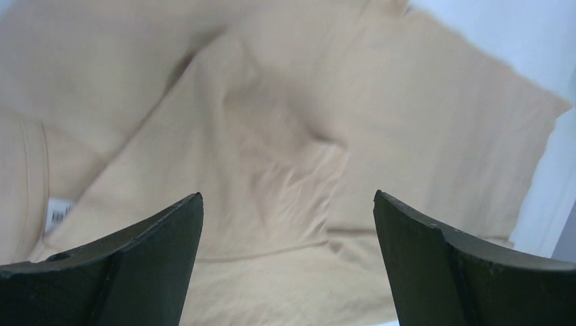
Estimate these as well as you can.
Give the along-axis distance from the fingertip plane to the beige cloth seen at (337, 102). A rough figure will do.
Approx. 14 cm.
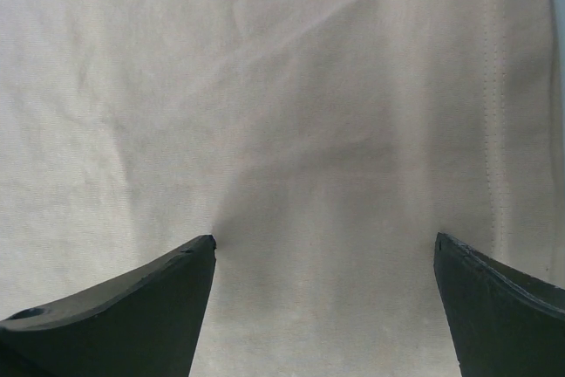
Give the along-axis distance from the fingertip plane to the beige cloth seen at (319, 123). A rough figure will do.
Approx. 4 cm.
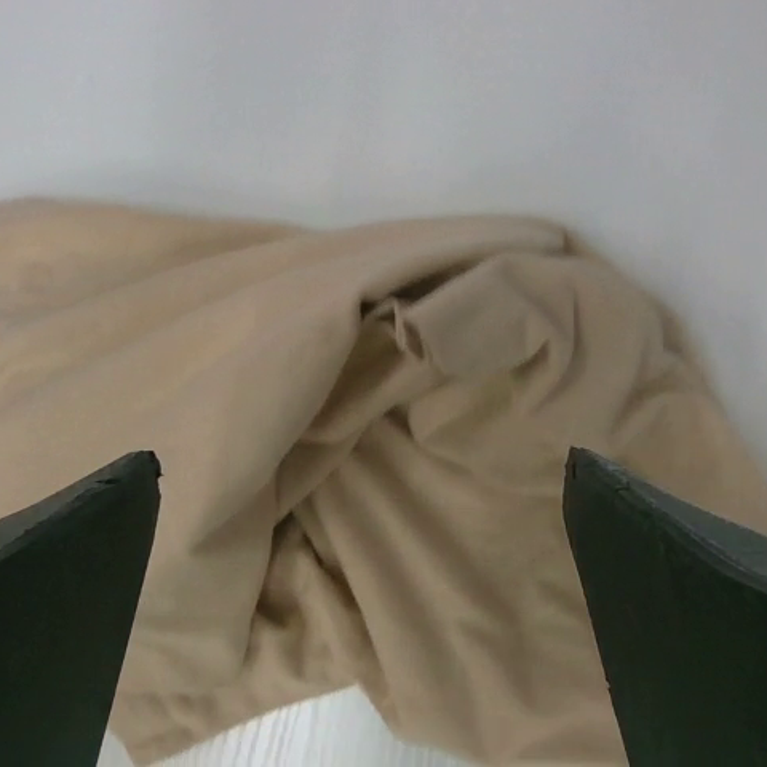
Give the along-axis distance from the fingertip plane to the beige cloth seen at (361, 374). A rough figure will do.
Approx. 7 cm.
